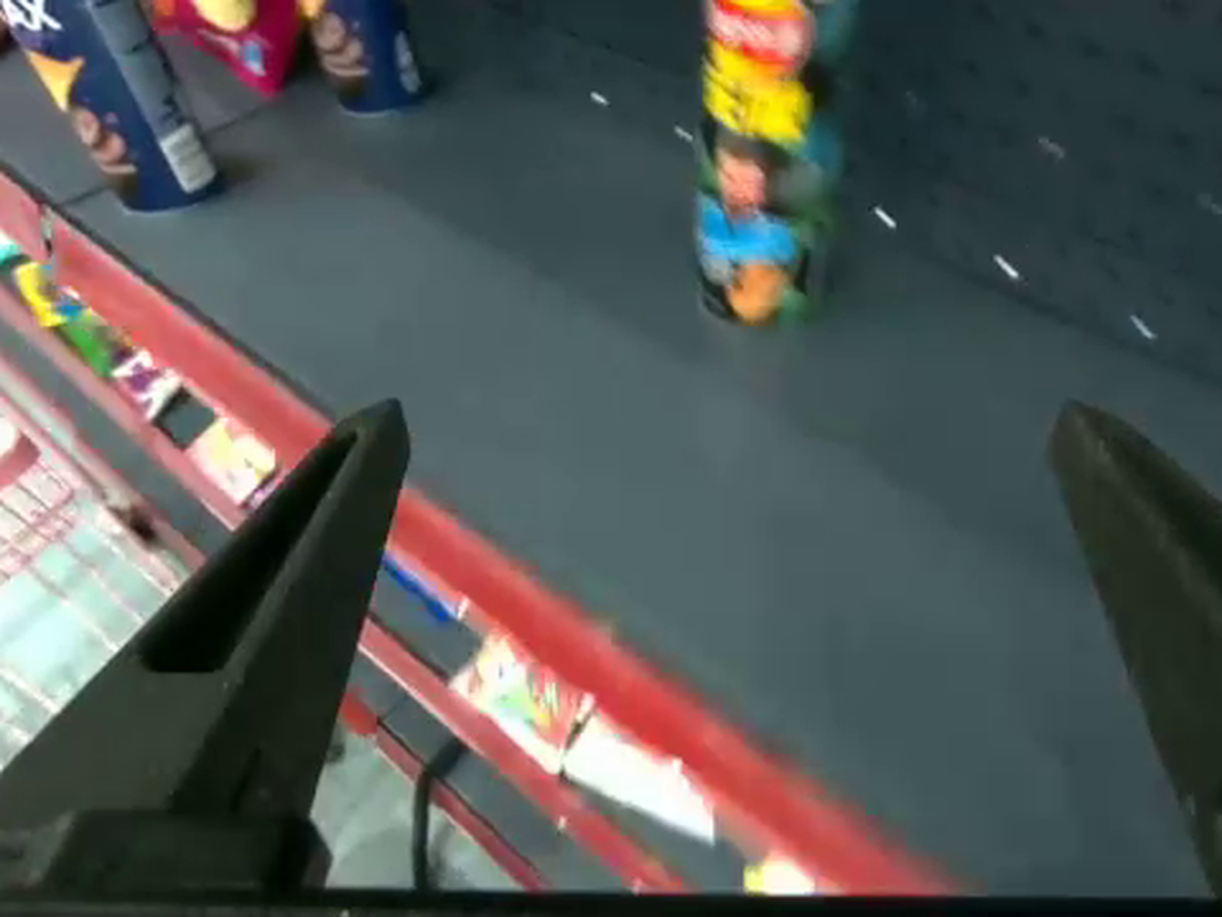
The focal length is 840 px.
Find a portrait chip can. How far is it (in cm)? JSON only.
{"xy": [777, 39], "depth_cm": 32.1}
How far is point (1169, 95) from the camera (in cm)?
37.4
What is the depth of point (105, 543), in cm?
144.6
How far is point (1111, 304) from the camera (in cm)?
44.1
